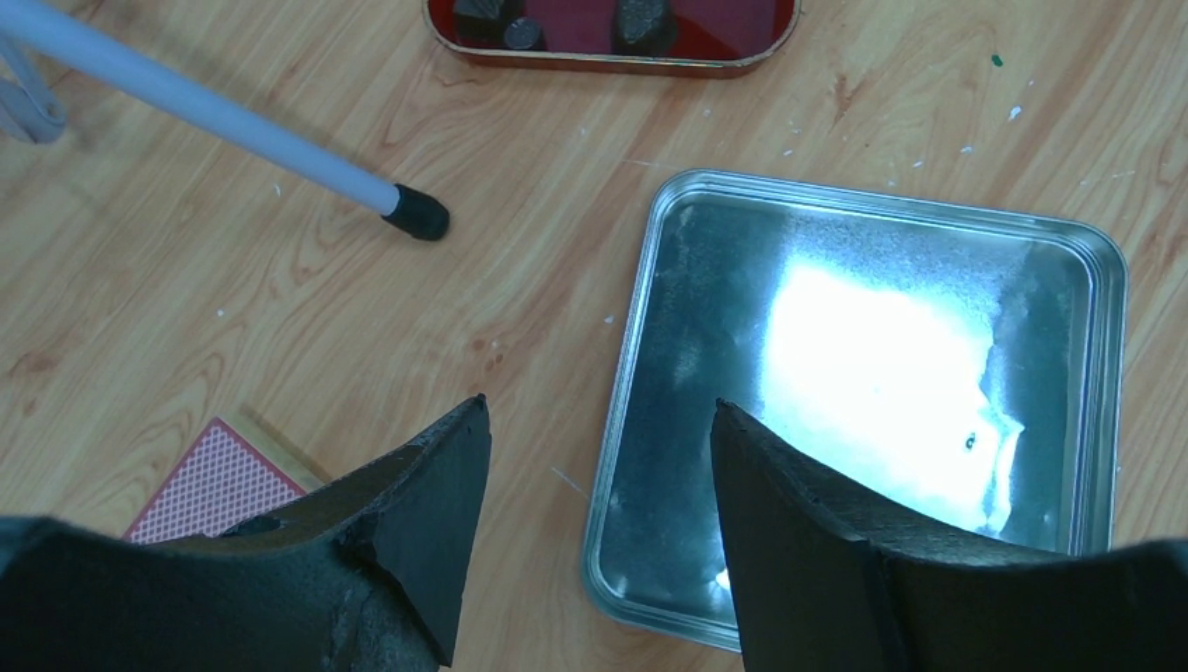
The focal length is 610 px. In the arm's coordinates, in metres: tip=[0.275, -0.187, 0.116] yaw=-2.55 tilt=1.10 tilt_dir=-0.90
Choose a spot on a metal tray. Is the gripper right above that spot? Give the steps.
Metal tray: pixel (901, 322)
Going straight down, the gripper lands at: (637, 435)
Error right in the image ≈ 0.108 m
Error up in the image ≈ 0.046 m
Image right, in the arm's axes = (cos(yaw), sin(yaw)) = (cos(-2.55), sin(-2.55)) = (-0.830, -0.558)
Image up, in the arm's axes = (-sin(yaw), cos(yaw)) = (0.558, -0.830)
Move = error right × image right + error up × image up = 0.108 × (-0.830, -0.558) + 0.046 × (0.558, -0.830) = (-0.064, -0.098) m
Target = tip + move = (0.275, -0.187) + (-0.064, -0.098) = (0.211, -0.285) m
Distance to move = √((-0.064)² + (-0.098)²) = 0.117 m
Lined up (within 0.02 m)? 0.117 ≥ 0.02, so no
